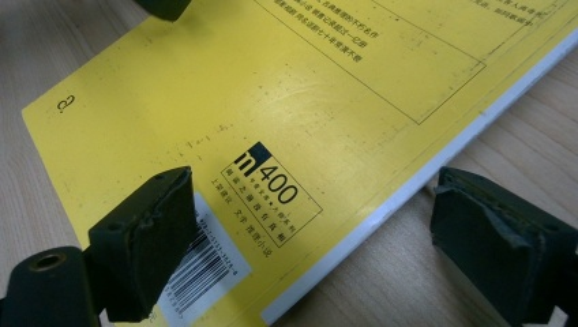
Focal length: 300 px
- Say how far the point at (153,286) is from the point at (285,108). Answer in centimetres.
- Straight line: 7.5 cm.
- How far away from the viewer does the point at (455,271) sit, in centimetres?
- Roughly 9.6 cm.
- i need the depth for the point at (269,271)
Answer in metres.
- Roughly 0.092 m from the viewpoint.
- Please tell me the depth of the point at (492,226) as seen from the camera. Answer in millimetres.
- 63 mm.
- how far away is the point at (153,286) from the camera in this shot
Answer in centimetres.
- It's 6.4 cm away.
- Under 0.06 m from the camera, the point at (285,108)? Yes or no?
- no
